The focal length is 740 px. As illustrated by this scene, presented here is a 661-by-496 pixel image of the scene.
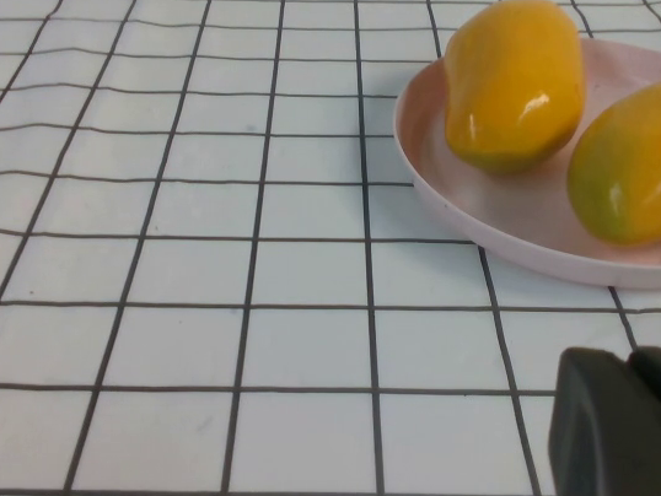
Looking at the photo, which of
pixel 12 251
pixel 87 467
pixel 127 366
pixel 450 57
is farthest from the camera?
pixel 450 57

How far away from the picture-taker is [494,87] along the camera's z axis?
305 millimetres

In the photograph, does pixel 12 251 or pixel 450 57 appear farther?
pixel 450 57

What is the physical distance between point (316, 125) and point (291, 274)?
0.356 feet

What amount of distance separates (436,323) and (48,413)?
13.8cm

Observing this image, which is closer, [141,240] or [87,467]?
[87,467]

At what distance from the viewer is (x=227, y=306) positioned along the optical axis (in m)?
0.282

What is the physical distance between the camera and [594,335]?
27.1cm

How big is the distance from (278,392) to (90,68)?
251 mm

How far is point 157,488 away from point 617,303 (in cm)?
17.8

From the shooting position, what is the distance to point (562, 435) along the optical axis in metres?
0.102

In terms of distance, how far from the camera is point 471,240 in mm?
294

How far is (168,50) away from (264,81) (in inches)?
2.66

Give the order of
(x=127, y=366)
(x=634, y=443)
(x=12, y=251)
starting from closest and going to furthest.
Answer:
(x=634, y=443)
(x=127, y=366)
(x=12, y=251)

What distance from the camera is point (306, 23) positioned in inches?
18.12

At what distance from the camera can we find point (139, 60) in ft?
1.393

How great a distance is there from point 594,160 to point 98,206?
8.11 inches

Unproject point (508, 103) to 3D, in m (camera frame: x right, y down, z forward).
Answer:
(0.072, -0.059, 0.302)

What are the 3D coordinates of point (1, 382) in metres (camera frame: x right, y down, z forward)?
(-0.112, 0.046, 0.256)

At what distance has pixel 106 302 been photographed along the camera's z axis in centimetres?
28.4

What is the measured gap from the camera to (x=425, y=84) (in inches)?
14.28

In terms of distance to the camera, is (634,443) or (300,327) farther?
(300,327)

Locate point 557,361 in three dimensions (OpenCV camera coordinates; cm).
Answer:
(7.9, 4.0, 26.1)
